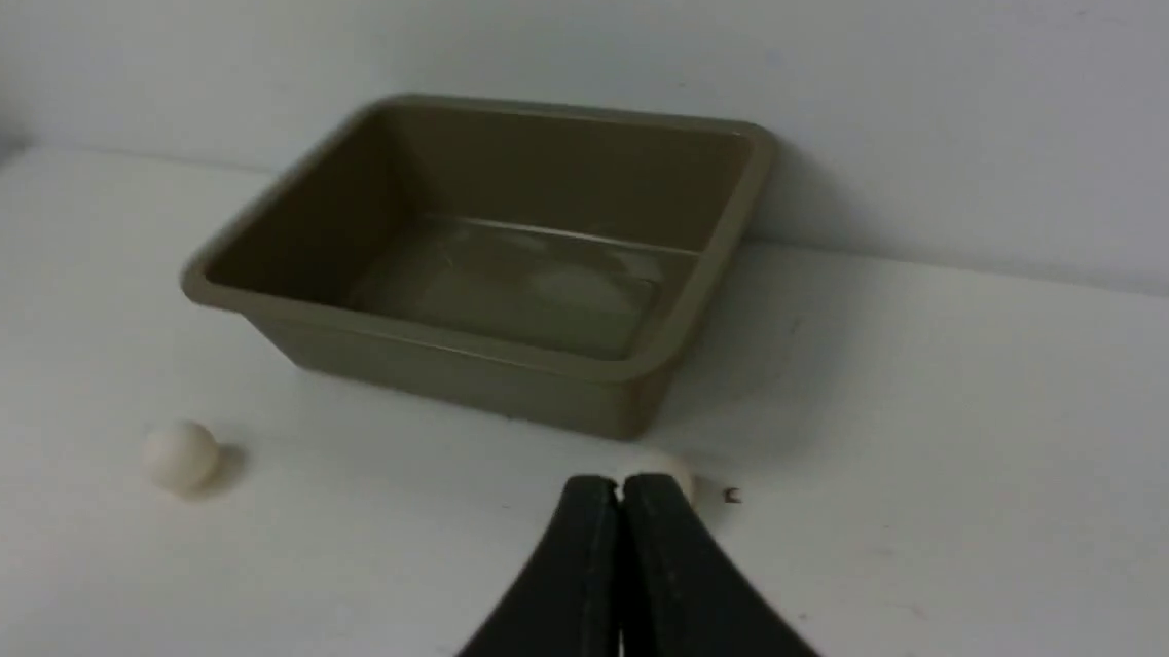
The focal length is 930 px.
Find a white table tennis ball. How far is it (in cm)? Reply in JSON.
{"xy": [181, 449], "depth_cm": 48.2}
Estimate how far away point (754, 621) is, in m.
0.08
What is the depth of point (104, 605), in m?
0.45
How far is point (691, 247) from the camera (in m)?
0.56
